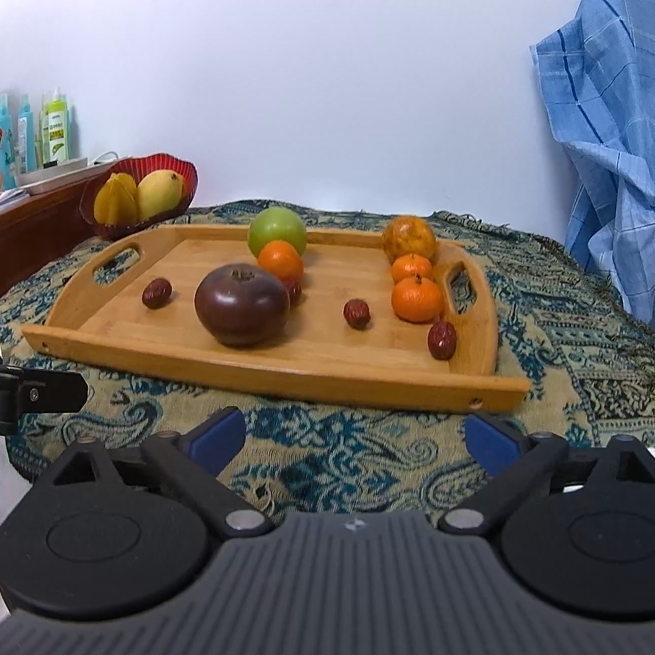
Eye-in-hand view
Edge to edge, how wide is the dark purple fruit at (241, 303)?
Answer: Roughly 6.3 centimeters.
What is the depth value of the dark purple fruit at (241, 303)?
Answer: Roughly 23.4 centimeters.
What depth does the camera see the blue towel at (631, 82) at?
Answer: It's about 43.5 centimeters away.
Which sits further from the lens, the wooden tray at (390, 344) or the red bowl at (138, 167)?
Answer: The red bowl, I'd say.
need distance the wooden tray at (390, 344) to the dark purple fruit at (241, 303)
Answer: About 10.7 centimeters apart.
